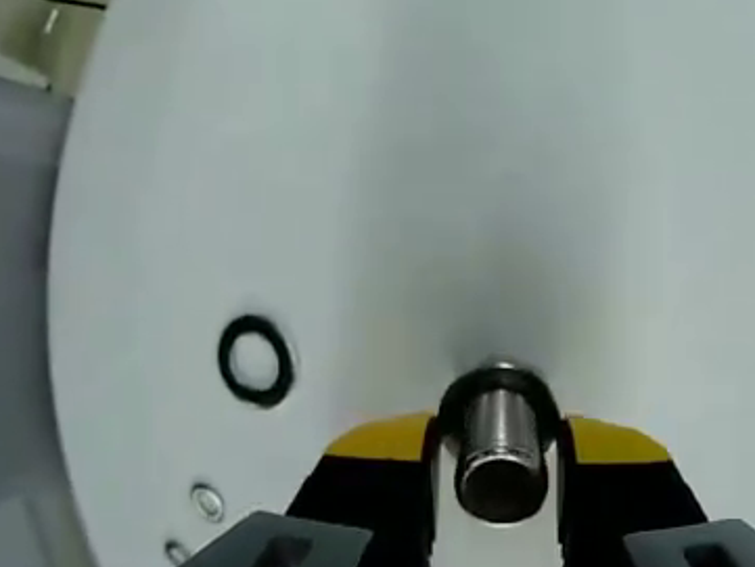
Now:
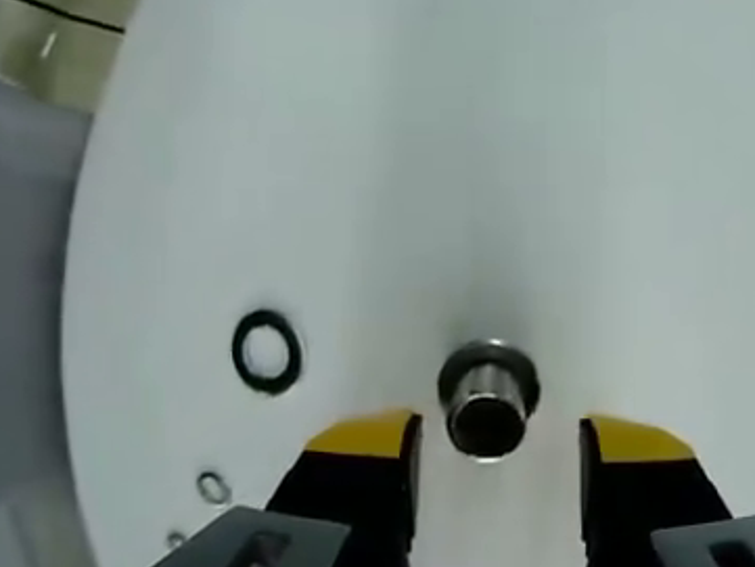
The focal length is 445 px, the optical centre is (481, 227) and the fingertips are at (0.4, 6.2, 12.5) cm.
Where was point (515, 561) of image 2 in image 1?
out of view
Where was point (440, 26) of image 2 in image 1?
out of view
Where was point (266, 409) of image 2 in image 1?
[257, 421]
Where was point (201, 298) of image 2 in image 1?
[185, 300]
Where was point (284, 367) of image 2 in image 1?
[274, 378]
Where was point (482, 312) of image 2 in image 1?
[485, 322]
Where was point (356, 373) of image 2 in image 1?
[352, 385]
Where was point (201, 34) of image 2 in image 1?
[185, 6]
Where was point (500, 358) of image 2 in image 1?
[514, 384]
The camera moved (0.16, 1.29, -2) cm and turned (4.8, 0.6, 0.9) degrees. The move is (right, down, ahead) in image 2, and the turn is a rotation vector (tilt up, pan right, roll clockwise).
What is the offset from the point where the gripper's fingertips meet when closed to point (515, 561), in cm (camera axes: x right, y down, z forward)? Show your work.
In image 1: out of view, so can't triangulate
Depth by eye ≈ 14.3 cm
Right of the camera ≈ 1.4 cm
Down from the camera ≈ 13.6 cm
From the fingertips = (right, down, depth) - fingertips = (1.4, 13.6, 14.3) - (0.4, 6.2, 12.5) = (1.0, 7.4, 1.8) cm
If I closed now, would that point be between the fingertips? no
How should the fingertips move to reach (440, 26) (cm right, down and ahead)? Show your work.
In image 1: out of view, so can't triangulate
Depth by eye ≈ 19.0 cm
Right of the camera ≈ -1.9 cm
Down from the camera ≈ -9.3 cm
From the fingertips = (right, down, depth) - fingertips = (-1.9, -9.3, 19.0) - (0.4, 6.2, 12.5) = (-2.3, -15.5, 6.5) cm
If I closed now, would that point be between the fingertips? no
